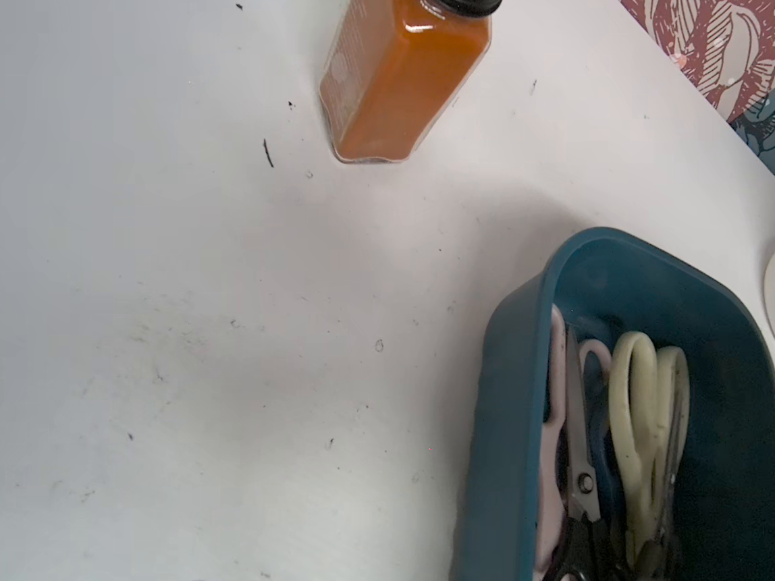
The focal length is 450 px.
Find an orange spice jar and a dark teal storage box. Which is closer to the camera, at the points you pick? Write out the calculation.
Orange spice jar: pixel (412, 40), depth: about 15.9 cm
Dark teal storage box: pixel (615, 285), depth: about 24.5 cm
Compare the depths: 15.9 < 24.5
Closer to the camera: orange spice jar
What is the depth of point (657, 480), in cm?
24.6
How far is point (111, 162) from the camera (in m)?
0.180
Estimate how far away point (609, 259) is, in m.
0.223
